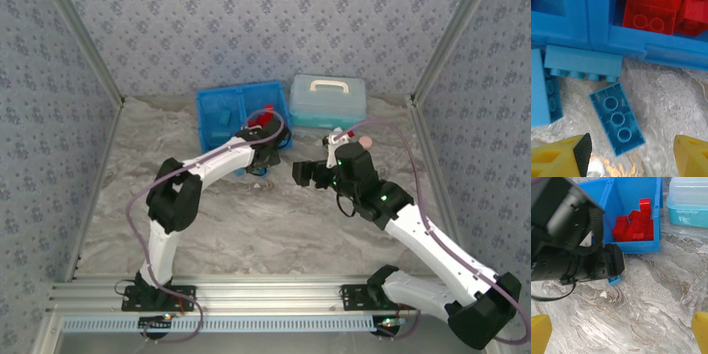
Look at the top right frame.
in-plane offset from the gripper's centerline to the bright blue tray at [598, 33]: left by 22 mm, up by 64 mm
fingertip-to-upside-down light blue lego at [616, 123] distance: 43 mm
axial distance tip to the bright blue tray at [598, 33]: 32 mm
